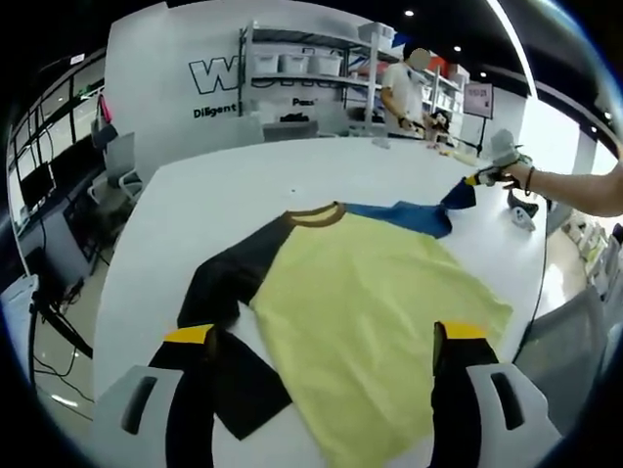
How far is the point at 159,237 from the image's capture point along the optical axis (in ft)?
1.195

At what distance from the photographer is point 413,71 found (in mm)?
1145

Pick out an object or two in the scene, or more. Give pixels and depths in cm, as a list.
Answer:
- white table (194, 195): 51.4 cm
- garment (370, 293): 27.7 cm

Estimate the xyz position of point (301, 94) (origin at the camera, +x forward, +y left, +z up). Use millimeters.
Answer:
(2331, 141, 1865)

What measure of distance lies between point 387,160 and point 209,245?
77.3 centimetres

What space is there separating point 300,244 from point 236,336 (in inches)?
7.38

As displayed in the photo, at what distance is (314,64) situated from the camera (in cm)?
164.7

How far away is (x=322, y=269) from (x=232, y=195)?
13.27 inches

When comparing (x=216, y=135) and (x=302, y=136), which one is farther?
(x=302, y=136)

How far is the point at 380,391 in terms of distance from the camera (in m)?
0.167

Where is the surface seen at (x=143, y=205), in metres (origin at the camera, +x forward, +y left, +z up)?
(0.480, 0.519, 0.089)

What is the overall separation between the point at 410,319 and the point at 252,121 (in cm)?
118.2

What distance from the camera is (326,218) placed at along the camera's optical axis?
16.55 inches

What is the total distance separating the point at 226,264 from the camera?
291 mm

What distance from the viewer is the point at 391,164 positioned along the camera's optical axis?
2.505 ft

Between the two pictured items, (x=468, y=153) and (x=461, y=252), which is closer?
(x=461, y=252)

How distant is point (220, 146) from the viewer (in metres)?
0.988

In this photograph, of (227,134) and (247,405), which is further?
(227,134)
